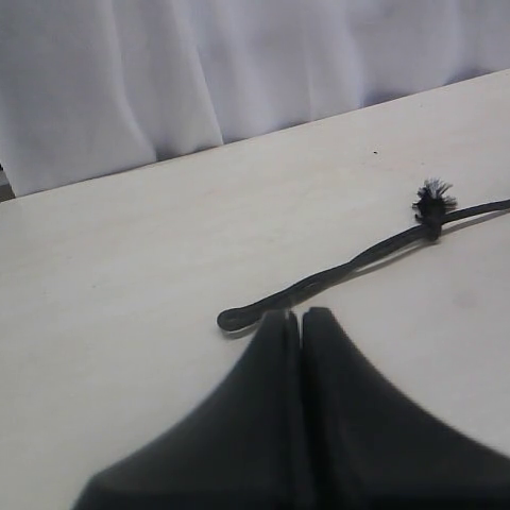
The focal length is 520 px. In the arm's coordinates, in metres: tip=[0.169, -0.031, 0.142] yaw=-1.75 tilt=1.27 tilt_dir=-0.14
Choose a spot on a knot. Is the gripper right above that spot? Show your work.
Knot: at (432, 203)
Where the gripper would land: below the image
Error right in the image ≈ 0.096 m
Error up in the image ≈ 0.299 m
Image right, in the arm's axes = (cos(yaw), sin(yaw)) = (cos(-1.75), sin(-1.75)) = (-0.178, -0.984)
Image up, in the arm's axes = (-sin(yaw), cos(yaw)) = (0.984, -0.178)
Move = error right × image right + error up × image up = 0.096 × (-0.178, -0.984) + 0.299 × (0.984, -0.178) = (0.277, -0.148) m
Target = tip + move = (0.169, -0.031) + (0.277, -0.148) = (0.446, -0.179) m
Distance to move = √(0.277² + (-0.148)²) = 0.314 m
Lined up (within 0.02 m)? 0.314 ≥ 0.02, so no
